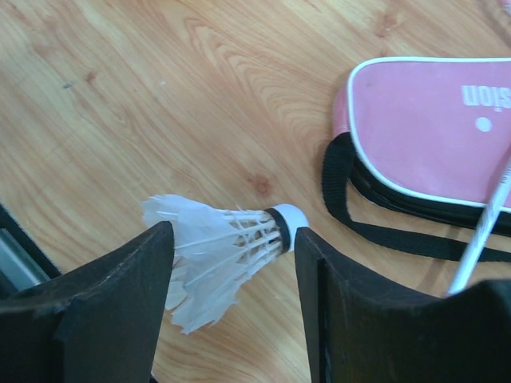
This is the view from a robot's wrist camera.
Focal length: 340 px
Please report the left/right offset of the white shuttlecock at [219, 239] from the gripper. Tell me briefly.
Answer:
For the white shuttlecock at [219, 239]: 0.006m left.
